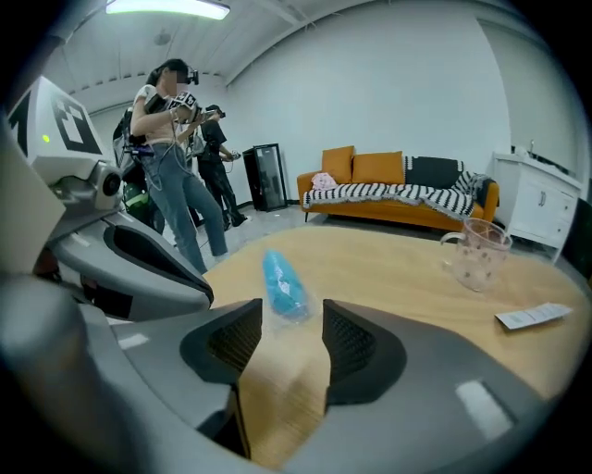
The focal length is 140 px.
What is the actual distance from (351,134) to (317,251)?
1739mm

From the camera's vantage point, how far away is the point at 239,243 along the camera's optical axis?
4.721 feet

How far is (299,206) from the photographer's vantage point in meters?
2.266

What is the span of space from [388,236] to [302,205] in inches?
47.96

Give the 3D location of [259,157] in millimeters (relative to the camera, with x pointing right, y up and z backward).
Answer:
(-509, 1135, -1967)

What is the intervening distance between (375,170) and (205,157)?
72.08 inches

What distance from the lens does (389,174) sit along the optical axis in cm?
114.0

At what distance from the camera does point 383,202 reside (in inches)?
37.43

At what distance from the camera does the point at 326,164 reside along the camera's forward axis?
4.996 feet

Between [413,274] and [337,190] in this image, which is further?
[337,190]

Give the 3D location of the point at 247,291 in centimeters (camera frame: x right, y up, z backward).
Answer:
(-7.9, -10.2, -22.8)

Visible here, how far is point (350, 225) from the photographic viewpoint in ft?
4.498

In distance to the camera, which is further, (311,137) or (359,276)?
(311,137)

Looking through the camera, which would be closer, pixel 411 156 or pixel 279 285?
pixel 279 285

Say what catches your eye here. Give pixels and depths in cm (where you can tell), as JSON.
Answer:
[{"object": "packet", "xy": [282, 282], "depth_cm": 18.5}, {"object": "clear glass mug", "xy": [476, 250]}]

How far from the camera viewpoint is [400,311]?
142 millimetres

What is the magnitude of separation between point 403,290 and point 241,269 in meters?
0.297

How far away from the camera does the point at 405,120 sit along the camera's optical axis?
97.7 centimetres
